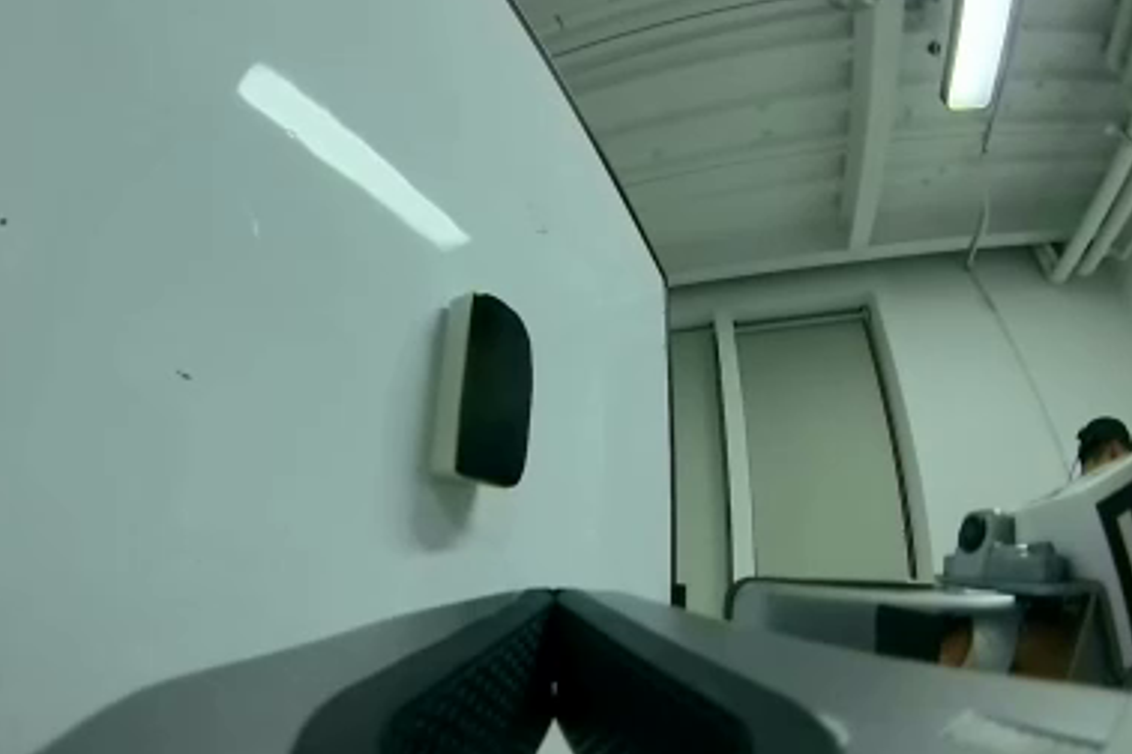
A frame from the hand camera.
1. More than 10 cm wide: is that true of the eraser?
no
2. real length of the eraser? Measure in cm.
approx. 10.9 cm
